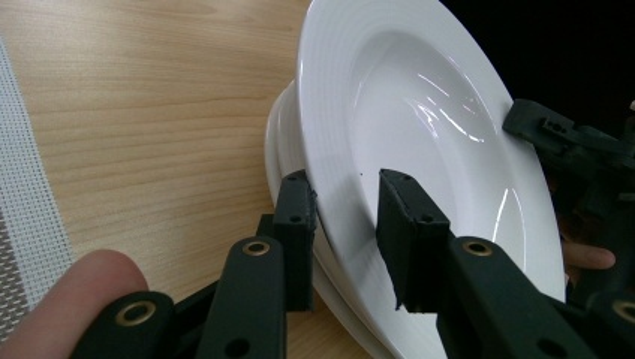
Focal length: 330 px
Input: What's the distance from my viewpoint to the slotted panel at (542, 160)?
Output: not in view
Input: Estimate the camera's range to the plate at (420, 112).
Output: around 0.206 meters
